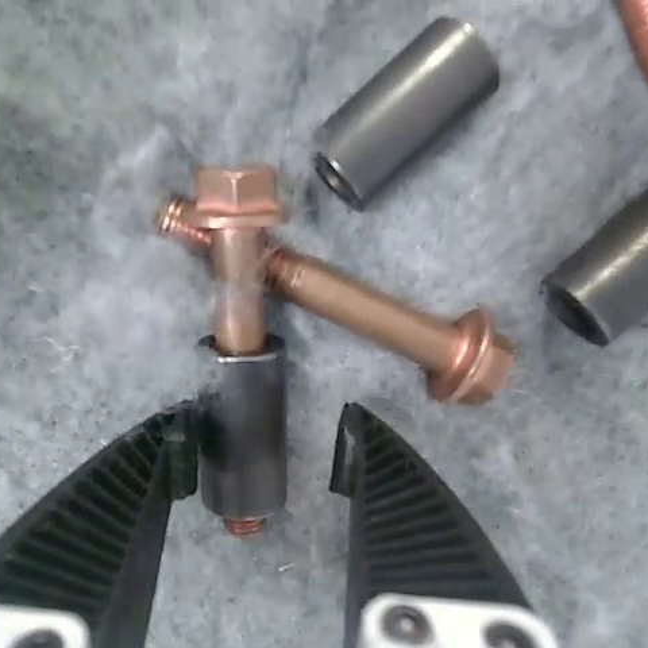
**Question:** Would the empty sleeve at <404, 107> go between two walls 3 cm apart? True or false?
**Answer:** True.

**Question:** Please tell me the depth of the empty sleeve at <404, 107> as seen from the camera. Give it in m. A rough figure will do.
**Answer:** Somewhere near 0.12 m.

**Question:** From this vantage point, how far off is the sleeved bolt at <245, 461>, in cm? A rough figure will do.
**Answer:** Somewhere near 12 cm.

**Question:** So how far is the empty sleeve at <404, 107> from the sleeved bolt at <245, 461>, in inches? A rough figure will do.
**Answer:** Straight line: 3 in.

